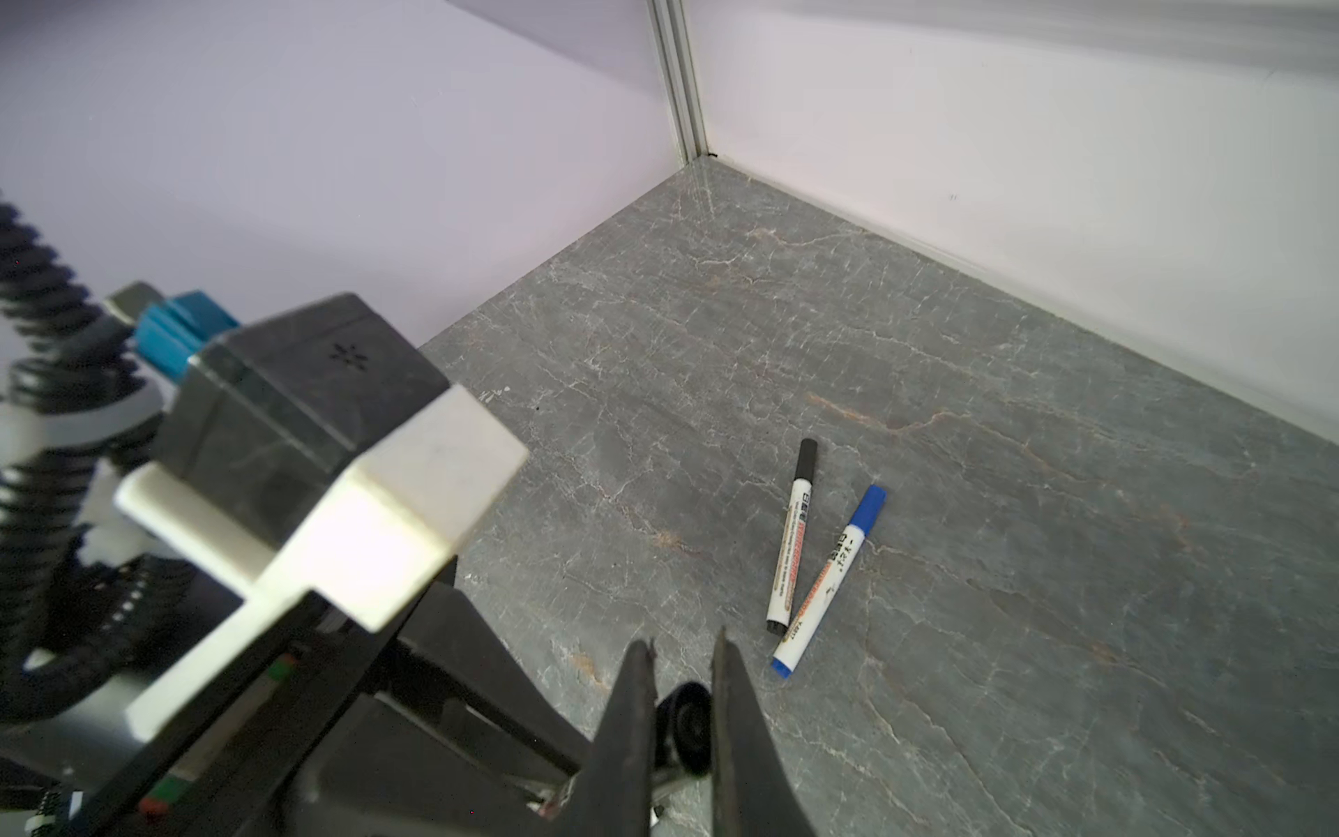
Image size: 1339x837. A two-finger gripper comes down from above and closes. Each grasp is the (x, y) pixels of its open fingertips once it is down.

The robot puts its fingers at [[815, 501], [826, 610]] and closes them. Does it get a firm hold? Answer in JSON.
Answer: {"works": false, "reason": "too_narrow"}

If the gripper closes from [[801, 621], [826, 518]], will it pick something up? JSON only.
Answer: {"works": false, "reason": "finger_hits_object"}

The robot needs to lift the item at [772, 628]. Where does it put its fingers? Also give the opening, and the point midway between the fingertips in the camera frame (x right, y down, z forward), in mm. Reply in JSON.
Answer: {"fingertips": [[768, 540], [877, 565]], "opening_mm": 74, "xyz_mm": [101, 99, 332]}

